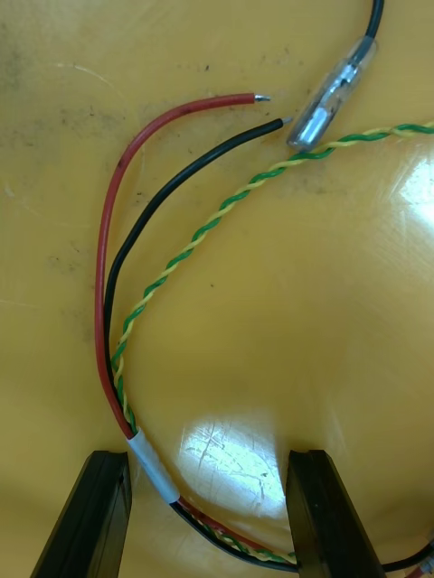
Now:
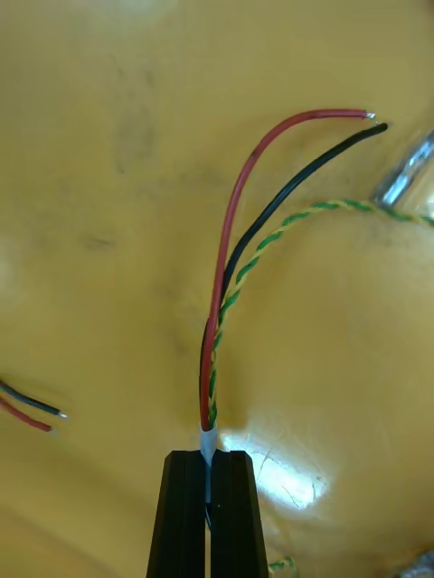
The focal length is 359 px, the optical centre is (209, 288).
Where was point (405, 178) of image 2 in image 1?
[325, 112]
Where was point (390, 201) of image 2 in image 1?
[308, 141]
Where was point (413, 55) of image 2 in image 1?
out of view
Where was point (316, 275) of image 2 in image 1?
[237, 238]
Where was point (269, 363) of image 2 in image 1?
[195, 345]
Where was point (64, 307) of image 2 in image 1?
out of view
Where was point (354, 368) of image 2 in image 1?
[292, 345]
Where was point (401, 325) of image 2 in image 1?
[341, 292]
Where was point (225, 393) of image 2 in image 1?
[148, 383]
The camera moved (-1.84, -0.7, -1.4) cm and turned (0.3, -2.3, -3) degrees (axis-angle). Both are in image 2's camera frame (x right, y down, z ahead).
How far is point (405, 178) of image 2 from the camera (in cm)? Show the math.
In image 1: (325, 112)
Lens distortion: small
Corrected for the turn = (325, 112) rotated by (-0.3, 2.3, 3) degrees = (350, 119)
Parallax in y = 119 - 178 = -59 px
Pixels from centre = 119 - 288 = -169 px
Depth = (focal length * move down - pixels from centre * move ahead) / parallax = (359 * (-0.7) - (-169) * (-1.4)) / (-59) = (-251.3 - 236.6) / (-59) = -487.9 / (-59) = 8.3 cm
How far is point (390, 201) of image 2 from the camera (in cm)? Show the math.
In image 1: (308, 141)
Lens distortion: small
Corrected for the turn = (308, 141) rotated by (-0.3, 2.3, 3) degrees = (331, 147)
Parallax in x = 331 - 390 = -59 px
Pixels from centre = 331 - 209 = 122 px
Depth = (focal length * move right - pixels from centre * move ahead) / parallax = (359 * (-1.84) - 122 * (-1.4)) / (-59) = (-660.56 - (-170.8)) / (-59) = -489.76 / (-59) = 8.3 cm
